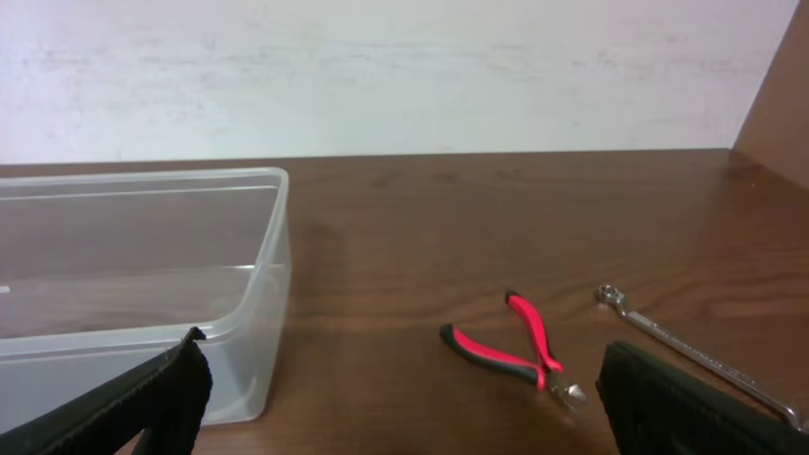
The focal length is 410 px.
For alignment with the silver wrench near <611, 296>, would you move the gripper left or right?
Right.
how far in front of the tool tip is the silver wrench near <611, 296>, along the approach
0.222 m.
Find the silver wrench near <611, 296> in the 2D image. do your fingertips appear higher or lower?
Lower.
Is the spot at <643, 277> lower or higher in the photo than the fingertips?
Higher.
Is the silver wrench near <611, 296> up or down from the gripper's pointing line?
Down.
